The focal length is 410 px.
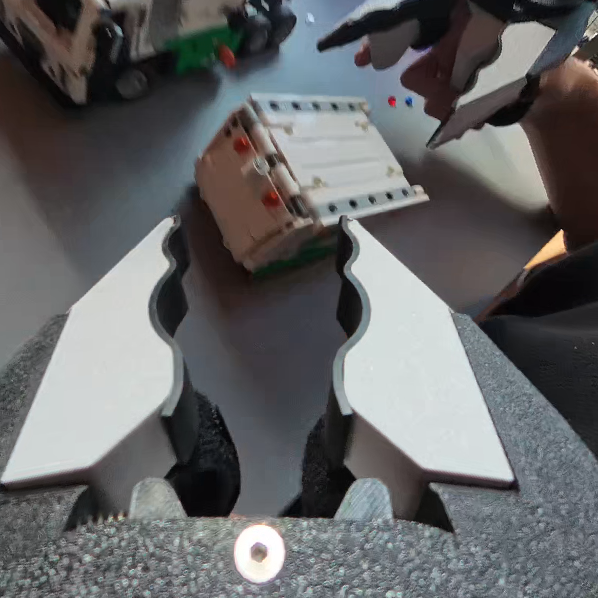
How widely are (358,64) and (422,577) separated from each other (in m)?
0.333

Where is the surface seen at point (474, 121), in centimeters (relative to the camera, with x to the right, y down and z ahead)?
(10.0, -10.2, 23.9)

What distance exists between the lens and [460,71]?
0.997ft

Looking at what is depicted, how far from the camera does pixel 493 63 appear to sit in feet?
0.780

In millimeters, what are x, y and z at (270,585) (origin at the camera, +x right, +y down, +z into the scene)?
(-4, 33, 50)

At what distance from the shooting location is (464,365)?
0.278ft

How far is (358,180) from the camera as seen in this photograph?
22.1cm

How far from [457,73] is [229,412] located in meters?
0.288

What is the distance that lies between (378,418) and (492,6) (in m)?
0.306

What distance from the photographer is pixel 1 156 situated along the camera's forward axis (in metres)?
0.193

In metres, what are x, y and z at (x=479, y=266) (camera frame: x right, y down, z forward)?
(0.143, -0.027, 0.342)

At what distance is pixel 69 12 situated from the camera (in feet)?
0.600

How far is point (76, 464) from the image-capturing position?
0.062 meters

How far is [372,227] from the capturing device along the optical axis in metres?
0.302

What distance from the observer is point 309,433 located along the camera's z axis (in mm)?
222
